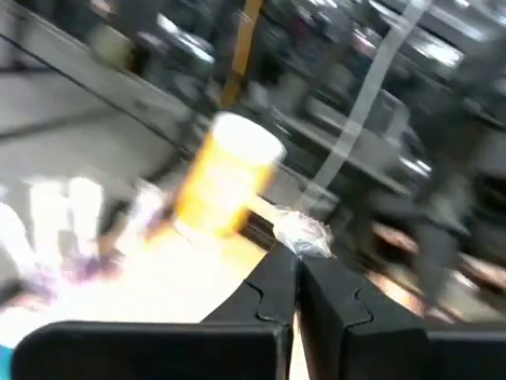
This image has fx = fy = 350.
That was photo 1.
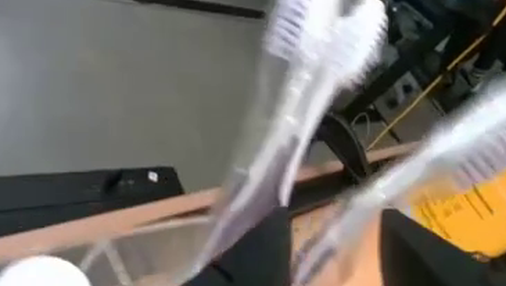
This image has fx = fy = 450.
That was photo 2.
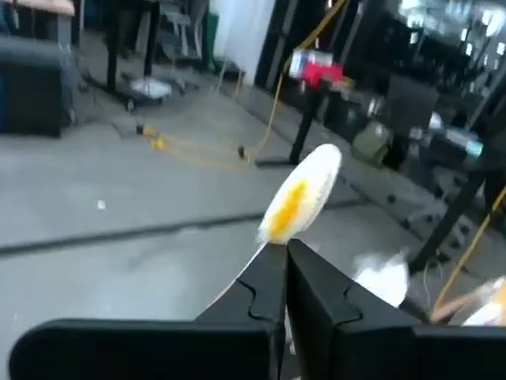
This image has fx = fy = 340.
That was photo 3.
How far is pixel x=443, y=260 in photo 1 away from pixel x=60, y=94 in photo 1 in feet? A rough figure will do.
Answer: It's about 9 feet.
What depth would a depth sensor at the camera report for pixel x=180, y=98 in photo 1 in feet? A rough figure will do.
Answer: 11 feet.
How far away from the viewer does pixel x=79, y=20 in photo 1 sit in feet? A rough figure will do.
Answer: It's 11 feet away.
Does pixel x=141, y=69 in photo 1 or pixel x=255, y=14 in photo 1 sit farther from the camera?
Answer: Pixel x=141, y=69 in photo 1 lies farther out.
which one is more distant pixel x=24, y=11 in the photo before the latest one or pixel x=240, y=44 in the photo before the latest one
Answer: Pixel x=240, y=44 in the photo before the latest one is further away.
